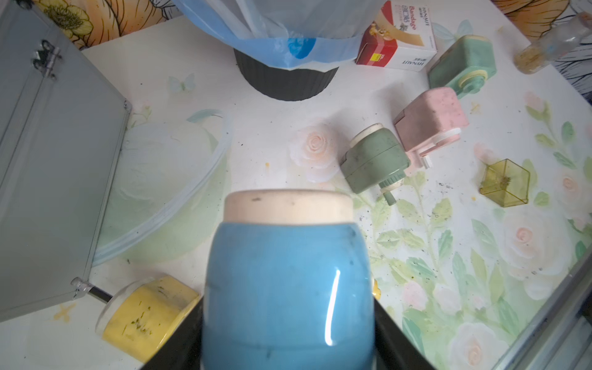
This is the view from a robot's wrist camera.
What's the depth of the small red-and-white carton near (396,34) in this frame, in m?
0.368 metres
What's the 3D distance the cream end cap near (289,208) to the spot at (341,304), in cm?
3.0 centimetres
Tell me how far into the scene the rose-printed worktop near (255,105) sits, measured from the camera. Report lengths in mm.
349 millimetres
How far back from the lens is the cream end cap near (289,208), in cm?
6.4 centimetres
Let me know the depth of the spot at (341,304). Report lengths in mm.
61 millimetres
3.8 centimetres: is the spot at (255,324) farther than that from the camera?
Yes
